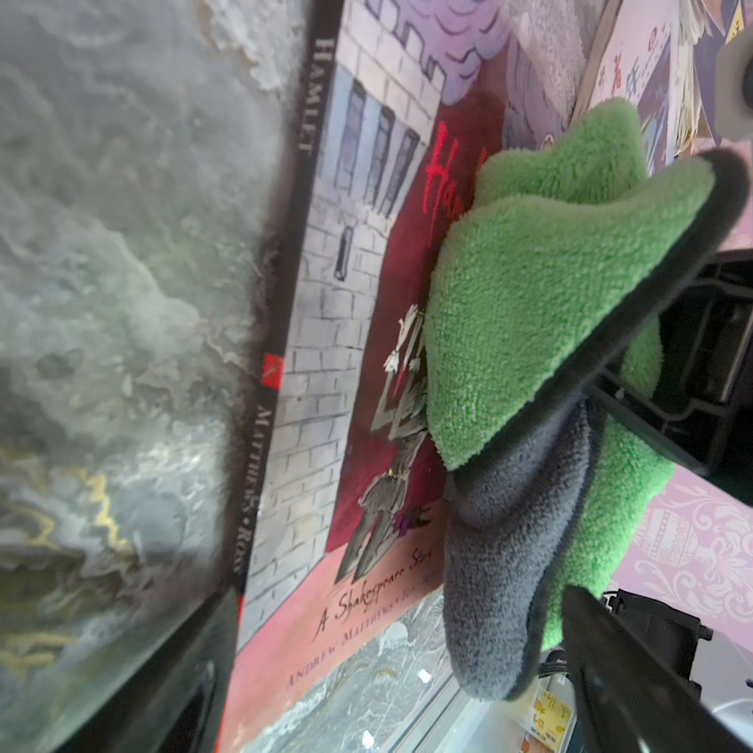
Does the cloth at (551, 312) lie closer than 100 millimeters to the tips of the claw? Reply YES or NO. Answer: YES
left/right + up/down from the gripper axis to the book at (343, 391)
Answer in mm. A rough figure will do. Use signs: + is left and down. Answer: [+16, -29]
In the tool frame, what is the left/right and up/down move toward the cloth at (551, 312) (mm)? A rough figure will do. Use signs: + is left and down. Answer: [-37, -53]
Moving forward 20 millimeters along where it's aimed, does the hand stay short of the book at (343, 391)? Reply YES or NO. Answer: YES
